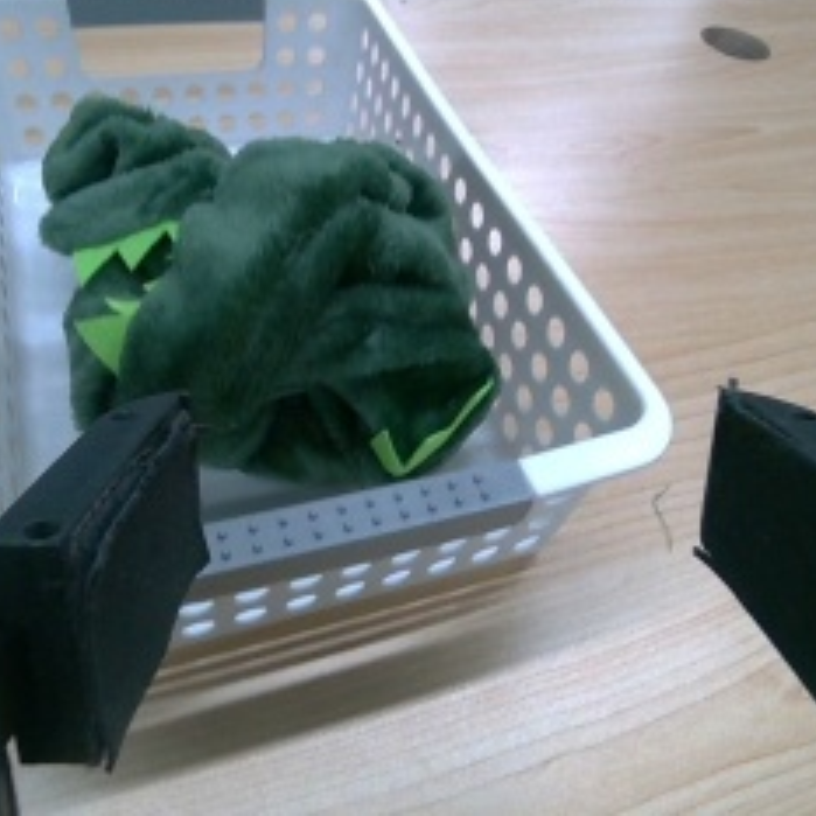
1. Wider than 0.08 m? I mean the dark green plush toy at <274, 299>.
yep
2. How far back from the lens is the white basket (metres)?
0.154
3. Looking at this photo, what's the depth of the dark green plush toy at <274, 299> (metres)?
0.185
